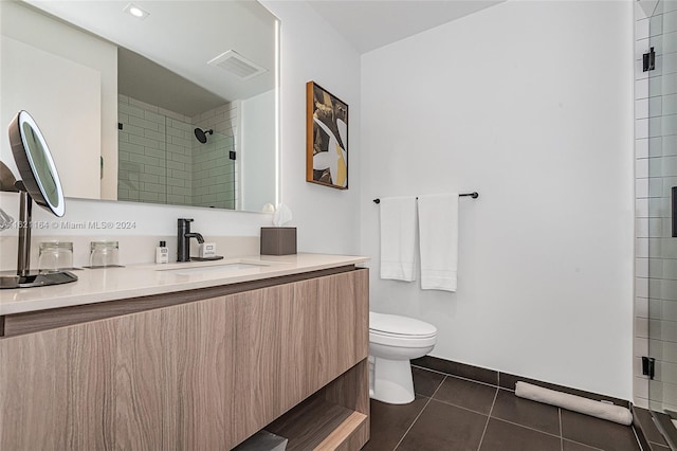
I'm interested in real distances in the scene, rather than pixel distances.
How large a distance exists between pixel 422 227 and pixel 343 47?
1.45 metres

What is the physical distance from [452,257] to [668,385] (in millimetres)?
1079

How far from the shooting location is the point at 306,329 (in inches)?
43.6

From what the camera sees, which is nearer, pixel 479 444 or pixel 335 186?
pixel 479 444

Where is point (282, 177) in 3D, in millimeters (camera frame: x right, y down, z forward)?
(-319, -277, 1876)

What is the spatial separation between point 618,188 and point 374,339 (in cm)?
149

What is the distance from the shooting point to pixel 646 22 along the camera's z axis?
5.26 feet

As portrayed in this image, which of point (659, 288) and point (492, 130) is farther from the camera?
point (492, 130)

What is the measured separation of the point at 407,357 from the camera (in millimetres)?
1699

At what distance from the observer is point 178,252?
1.31 m

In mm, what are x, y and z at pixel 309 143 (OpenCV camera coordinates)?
(-181, -509, 2029)

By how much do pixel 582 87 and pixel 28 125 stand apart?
2.35 meters

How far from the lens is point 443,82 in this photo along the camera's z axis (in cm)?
223

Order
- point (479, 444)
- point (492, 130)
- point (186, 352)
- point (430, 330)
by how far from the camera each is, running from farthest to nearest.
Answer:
point (492, 130) → point (430, 330) → point (479, 444) → point (186, 352)

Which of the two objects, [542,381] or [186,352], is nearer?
[186,352]

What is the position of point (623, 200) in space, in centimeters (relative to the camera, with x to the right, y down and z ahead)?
(146, -13, 168)

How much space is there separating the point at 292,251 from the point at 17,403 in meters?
1.22

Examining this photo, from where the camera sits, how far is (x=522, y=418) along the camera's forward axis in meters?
1.63

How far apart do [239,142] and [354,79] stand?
1.31 metres

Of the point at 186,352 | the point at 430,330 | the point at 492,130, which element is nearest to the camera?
the point at 186,352

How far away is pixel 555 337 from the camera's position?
1.83 metres

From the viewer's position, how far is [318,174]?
209 centimetres

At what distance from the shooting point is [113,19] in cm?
119
